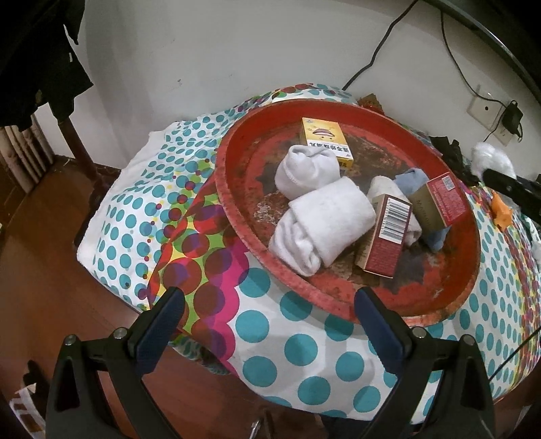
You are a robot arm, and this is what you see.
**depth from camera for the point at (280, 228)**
15 centimetres

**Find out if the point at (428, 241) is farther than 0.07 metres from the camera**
yes

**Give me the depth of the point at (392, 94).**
32 centimetres

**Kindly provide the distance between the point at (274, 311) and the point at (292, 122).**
26 centimetres

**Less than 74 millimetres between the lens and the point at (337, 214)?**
no

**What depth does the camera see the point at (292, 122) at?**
28 centimetres

